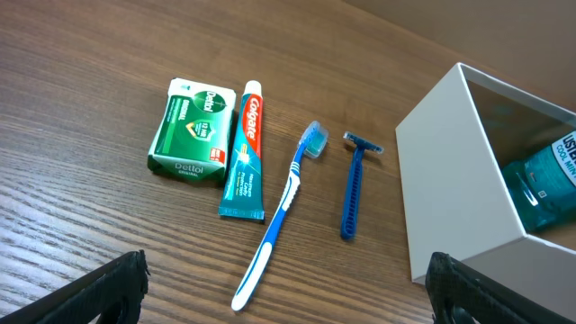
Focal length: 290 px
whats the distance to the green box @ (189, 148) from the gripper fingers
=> 0.148 m
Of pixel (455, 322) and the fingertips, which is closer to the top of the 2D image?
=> The fingertips
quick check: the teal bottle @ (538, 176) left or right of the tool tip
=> Right
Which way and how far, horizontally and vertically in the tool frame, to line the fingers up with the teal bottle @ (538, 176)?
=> Right by 0.264 m / down by 0.076 m
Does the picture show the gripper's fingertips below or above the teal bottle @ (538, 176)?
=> Below
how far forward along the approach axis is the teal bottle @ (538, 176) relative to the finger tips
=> 0.199 m
